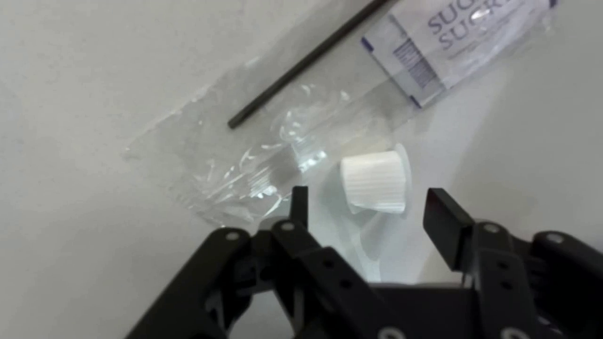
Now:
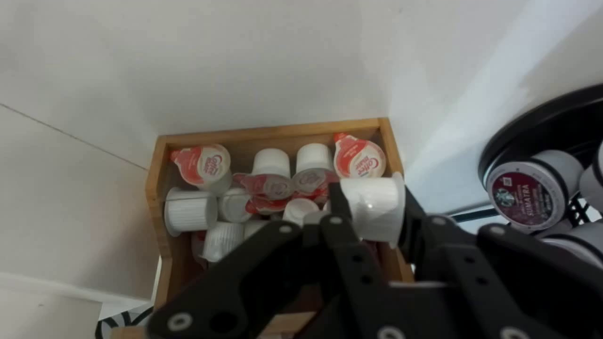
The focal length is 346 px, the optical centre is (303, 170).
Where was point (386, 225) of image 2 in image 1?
moved
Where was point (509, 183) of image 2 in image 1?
out of view
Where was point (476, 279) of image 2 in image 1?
on the gripper
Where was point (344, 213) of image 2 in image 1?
on the gripper
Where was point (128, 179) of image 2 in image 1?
out of view
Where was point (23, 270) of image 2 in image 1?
out of view
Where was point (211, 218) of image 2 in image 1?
out of view
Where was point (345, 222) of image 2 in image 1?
on the gripper
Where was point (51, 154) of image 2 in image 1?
out of view
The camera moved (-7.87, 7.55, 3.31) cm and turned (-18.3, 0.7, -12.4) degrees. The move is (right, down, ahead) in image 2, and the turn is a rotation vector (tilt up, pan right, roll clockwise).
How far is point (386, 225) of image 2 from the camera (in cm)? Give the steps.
Match in image 1: it moved, so can't triangulate
Estimated depth ≈ 15.5 cm
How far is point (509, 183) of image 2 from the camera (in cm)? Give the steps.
Match in image 1: out of view, so can't triangulate
Estimated depth ≈ 24.0 cm
